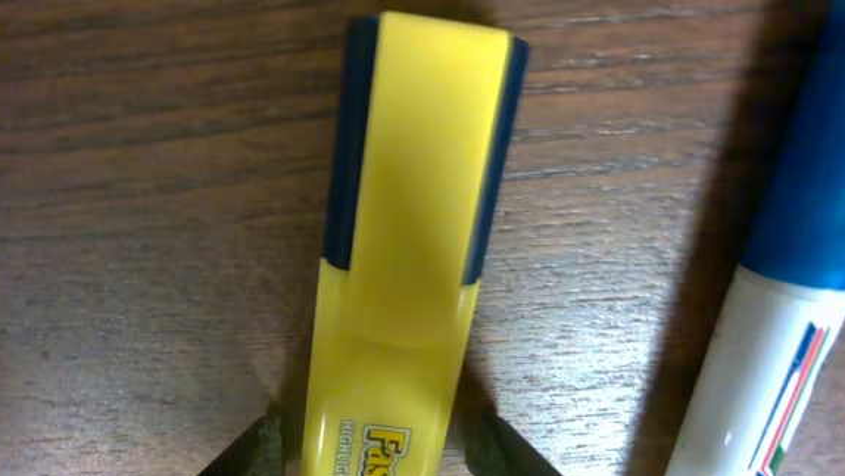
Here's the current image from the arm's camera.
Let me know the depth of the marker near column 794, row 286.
0.070 m
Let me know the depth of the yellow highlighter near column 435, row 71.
0.058 m
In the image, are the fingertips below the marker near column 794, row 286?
yes
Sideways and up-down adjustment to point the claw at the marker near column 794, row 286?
right: 0.061 m / up: 0.039 m
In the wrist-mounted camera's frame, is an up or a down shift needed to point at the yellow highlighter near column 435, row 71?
up
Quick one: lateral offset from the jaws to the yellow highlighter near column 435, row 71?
right: 0.007 m
